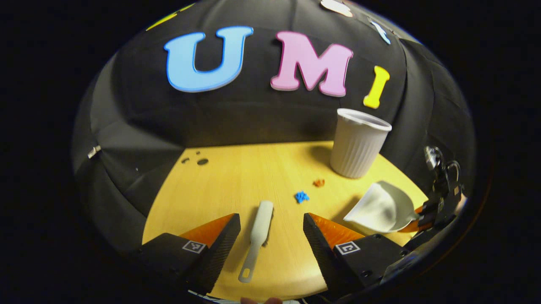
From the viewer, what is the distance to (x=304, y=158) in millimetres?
607

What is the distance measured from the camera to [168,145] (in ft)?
1.552

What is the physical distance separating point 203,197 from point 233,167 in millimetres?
191

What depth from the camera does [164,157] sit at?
497 millimetres

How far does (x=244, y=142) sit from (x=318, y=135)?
0.345 metres

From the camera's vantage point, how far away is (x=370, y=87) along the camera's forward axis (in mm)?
462

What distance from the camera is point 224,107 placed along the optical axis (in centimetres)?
43.8

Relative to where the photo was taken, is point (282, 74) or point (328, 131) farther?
point (328, 131)

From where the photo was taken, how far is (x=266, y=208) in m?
0.308

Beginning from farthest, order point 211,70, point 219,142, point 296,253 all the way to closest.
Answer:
point 219,142
point 211,70
point 296,253

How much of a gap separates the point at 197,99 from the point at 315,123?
0.490 metres

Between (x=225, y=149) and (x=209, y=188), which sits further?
(x=225, y=149)

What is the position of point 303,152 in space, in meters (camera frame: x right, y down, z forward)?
(0.163, -0.011, 0.654)

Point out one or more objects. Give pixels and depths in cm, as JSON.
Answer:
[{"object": "ribbed white bin", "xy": [358, 144], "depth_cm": 37.3}, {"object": "broom", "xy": [257, 237], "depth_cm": 23.8}]

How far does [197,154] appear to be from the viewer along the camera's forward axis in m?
0.583

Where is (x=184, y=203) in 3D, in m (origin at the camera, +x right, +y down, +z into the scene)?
(-0.273, 0.179, 0.340)

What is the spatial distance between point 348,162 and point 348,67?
461 millimetres

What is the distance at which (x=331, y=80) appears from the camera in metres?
0.423
